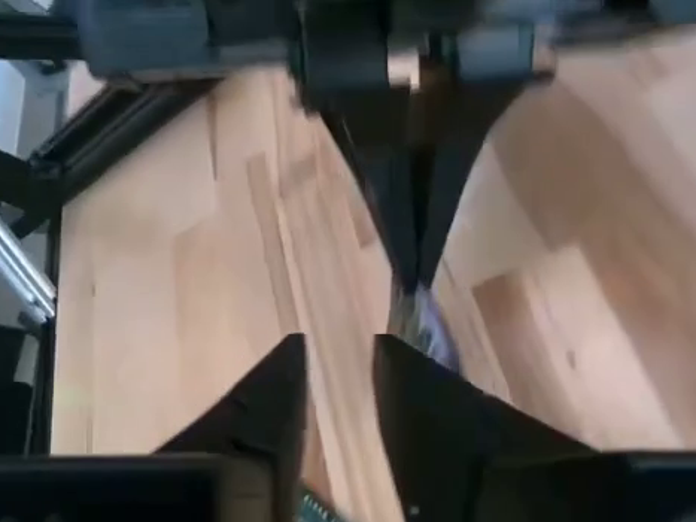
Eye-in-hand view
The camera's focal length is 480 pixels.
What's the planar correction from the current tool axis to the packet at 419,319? Right 3.1 centimeters, down 2.0 centimeters
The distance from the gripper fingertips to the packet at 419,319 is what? Approx. 6.8 centimeters
